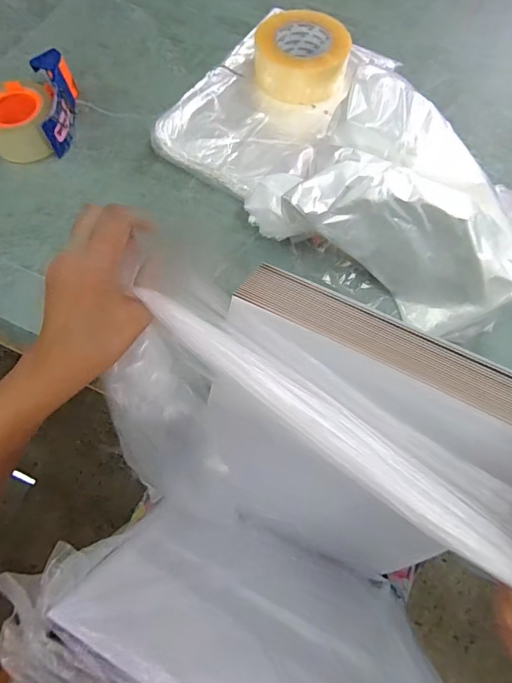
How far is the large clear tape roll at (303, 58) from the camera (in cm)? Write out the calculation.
Opposite edges: (253, 55), (350, 55)
True size ≈ 13.7 cm
Size in pixels = 350 - 253 = 97 px
Focal length ≈ 410 px
Distance = focal length × true size / size in pixels = 410 × 13.7 / 97 = 57.9 cm
